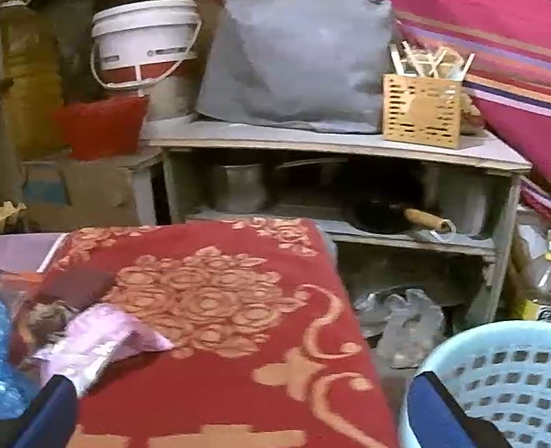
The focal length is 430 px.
**Relative to the camera, is pixel 507,130 farther off than pixel 14,375?
1. Yes
2. No**
1. Yes

**which one is more distant pixel 143,281 or pixel 219,214
1. pixel 219,214
2. pixel 143,281**
1. pixel 219,214

**Which of pixel 279,277 and pixel 334,96 is at the front, depth-wise?
1. pixel 334,96
2. pixel 279,277**
2. pixel 279,277

**From where this photo was taken, how far away is pixel 522,215?
1. 292.1 centimetres
2. 182.8 centimetres
3. 114.4 centimetres
4. 71.6 centimetres**
3. 114.4 centimetres

**Between pixel 143,281 and pixel 507,130, what's the distance?
1. 11.1 centimetres
2. 100.5 centimetres
3. 48.2 centimetres
4. 23.1 centimetres**
2. 100.5 centimetres

**Calculate the distance from pixel 522,215 to pixel 14,375.
1. 130.8 centimetres
2. 194.7 centimetres**
1. 130.8 centimetres

